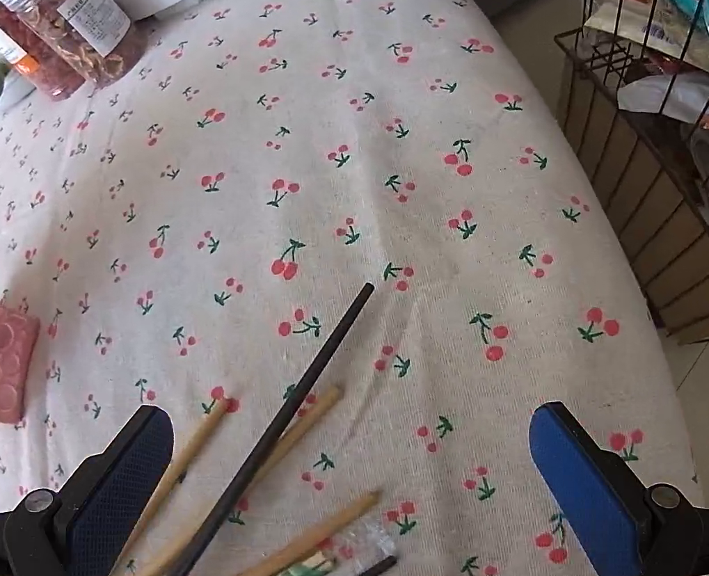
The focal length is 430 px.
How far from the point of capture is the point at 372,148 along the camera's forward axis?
18.6 cm

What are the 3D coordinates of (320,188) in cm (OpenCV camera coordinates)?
(-1.5, -4.4, 18.6)

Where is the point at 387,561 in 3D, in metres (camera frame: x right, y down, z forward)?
(0.012, 0.096, 0.129)

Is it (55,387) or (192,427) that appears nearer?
(192,427)

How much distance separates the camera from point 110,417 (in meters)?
0.176

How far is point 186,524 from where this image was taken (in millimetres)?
151

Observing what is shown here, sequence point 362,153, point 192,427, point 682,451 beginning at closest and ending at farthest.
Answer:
1. point 682,451
2. point 192,427
3. point 362,153

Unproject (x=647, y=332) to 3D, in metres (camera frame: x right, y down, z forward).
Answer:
(0.111, 0.017, 0.135)

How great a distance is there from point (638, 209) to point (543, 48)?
0.371 m

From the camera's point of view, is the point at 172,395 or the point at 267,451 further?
the point at 172,395

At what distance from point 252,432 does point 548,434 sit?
0.361ft

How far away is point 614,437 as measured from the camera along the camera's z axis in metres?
0.123

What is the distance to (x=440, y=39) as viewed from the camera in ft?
0.654

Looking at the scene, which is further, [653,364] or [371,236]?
[371,236]

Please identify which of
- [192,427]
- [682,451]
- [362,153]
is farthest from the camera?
[362,153]

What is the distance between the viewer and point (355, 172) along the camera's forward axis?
0.605 ft

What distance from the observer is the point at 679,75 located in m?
0.200

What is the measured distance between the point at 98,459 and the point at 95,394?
12.8 cm

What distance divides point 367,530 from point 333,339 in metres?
0.072

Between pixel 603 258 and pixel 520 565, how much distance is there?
11.7 centimetres

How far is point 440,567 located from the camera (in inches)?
4.90

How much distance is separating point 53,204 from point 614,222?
495mm

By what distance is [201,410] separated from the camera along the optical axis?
6.56 inches
